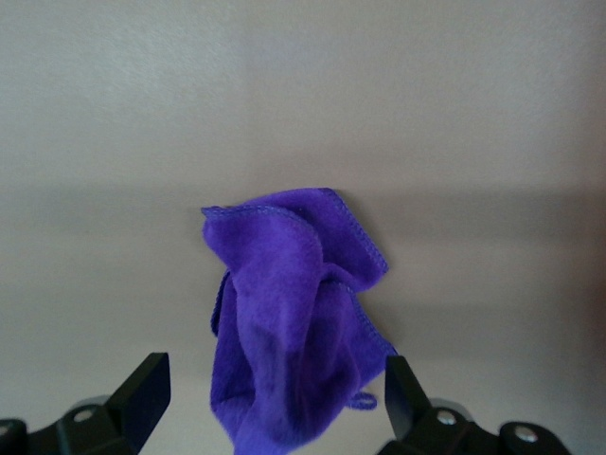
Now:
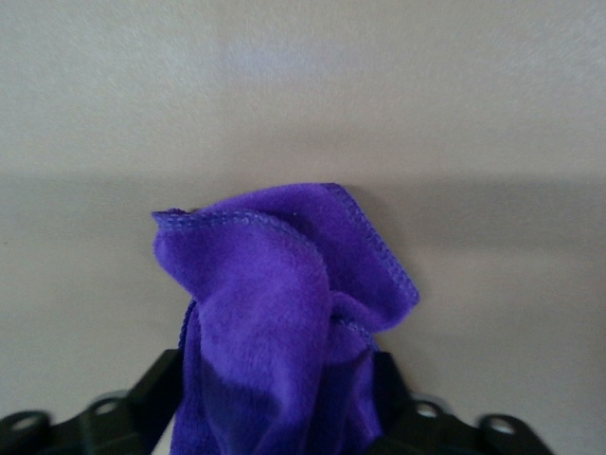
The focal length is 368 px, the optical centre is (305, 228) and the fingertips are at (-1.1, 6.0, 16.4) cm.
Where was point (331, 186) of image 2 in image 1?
[326, 190]
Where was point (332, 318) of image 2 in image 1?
[327, 280]
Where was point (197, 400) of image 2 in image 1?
[231, 341]
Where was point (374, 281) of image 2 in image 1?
[356, 256]
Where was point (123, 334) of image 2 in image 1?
[171, 298]
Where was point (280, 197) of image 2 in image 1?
[290, 197]
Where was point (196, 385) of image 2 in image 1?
[231, 330]
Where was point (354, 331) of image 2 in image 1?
[342, 289]
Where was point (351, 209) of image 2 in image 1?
[339, 206]
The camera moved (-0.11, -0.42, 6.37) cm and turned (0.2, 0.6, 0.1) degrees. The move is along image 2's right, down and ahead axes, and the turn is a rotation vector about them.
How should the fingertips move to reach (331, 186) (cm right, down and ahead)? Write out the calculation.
In image 1: (326, 190)
Lens distortion: small
Corrected for the turn = (326, 190) rotated by (-0.2, -0.6, -0.1) degrees = (322, 191)
Disparity in x = 322 - 331 = -9 px, too small to triangulate
Estimated depth ~ 14.9 cm
Right of the camera = (x - centre x) * depth / focal length = (331 - 305) * 14.9 / 368 = 1.1 cm
Down from the camera = (y - centre y) * depth / focal length = (186 - 228) * 14.9 / 368 = -1.7 cm
Offset = (right, down, depth) - fingertips = (1.1, -1.7, 14.9) - (-1.1, 6.0, 16.4) = (2.2, -7.7, -1.5) cm
Between the fingers? no
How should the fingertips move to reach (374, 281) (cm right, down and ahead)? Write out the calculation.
In image 1: (356, 256)
Lens distortion: small
Corrected for the turn = (356, 256) rotated by (-0.2, -0.6, -0.1) degrees = (352, 257)
Disparity in y = 257 - 281 = -24 px
Pixels from centre = 257 - 228 = 29 px
Depth = (focal length * move down - pixels from centre * move ahead) / disparity = (368 * (-0.42) - 29 * 6.37) / (-24) = (-154.56 - 184.73) / (-24) = -339.29 / (-24) = 14.1 cm
Right of the camera = (x - centre x) * depth / focal length = (374 - 305) * 14.1 / 368 = 2.6 cm
Down from the camera = (y - centre y) * depth / focal length = (281 - 228) * 14.1 / 368 = 2.0 cm
Offset = (right, down, depth) - fingertips = (2.6, 2.0, 14.1) - (-1.1, 6.0, 16.4) = (3.7, -4.0, -2.3) cm
Between the fingers? no
